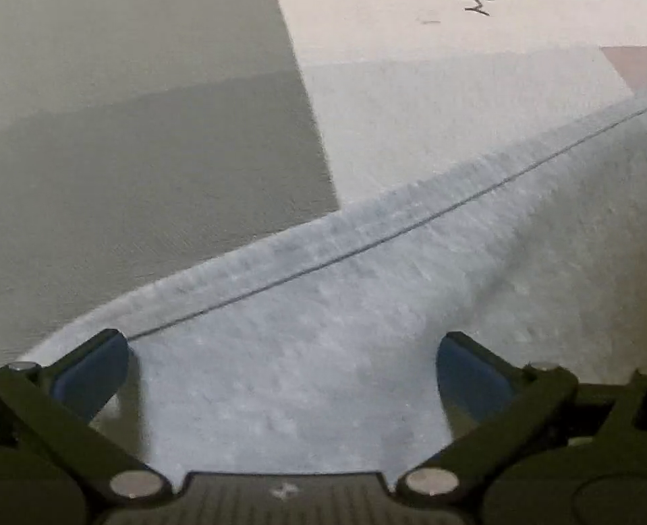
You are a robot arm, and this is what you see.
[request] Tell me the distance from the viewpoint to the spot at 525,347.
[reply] About 0.148 metres from the camera.
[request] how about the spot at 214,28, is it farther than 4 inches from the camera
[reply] Yep.
